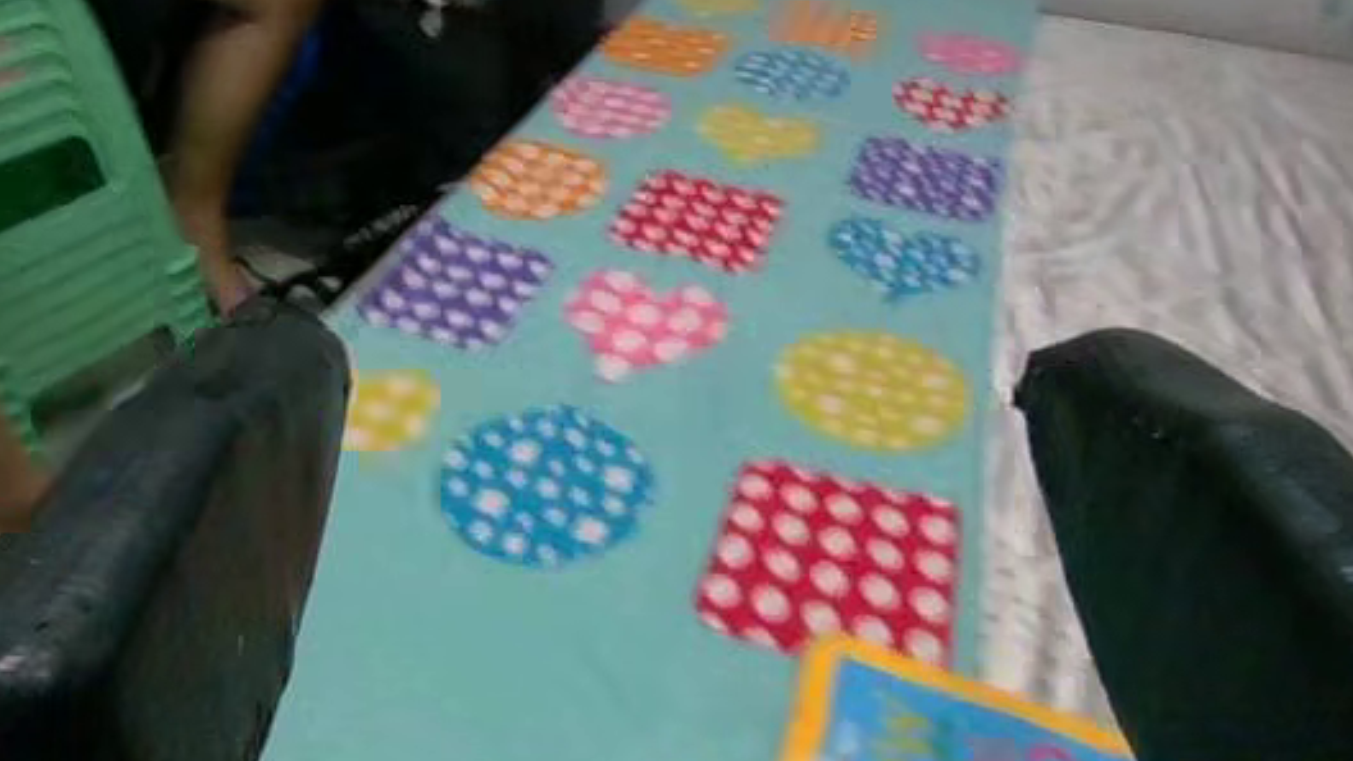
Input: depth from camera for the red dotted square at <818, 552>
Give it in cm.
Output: roughly 59.6 cm
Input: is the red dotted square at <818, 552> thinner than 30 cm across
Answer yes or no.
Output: yes
